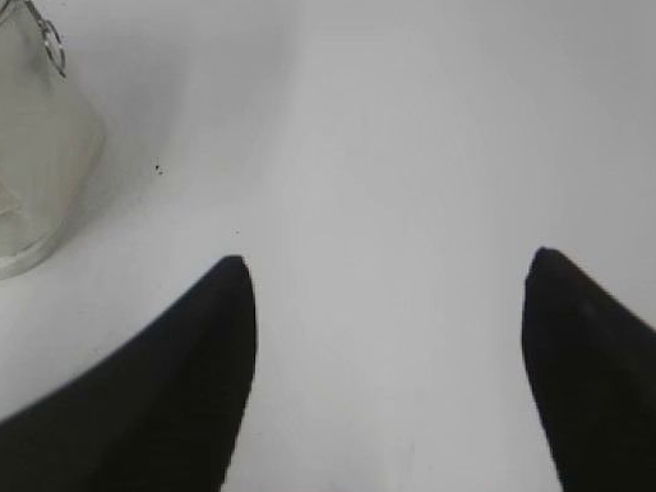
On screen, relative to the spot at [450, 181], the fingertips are lower.
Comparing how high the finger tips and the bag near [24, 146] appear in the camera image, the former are lower.
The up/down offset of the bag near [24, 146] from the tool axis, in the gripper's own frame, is 5.6 cm down.
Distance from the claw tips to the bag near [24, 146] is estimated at 30.3 cm.
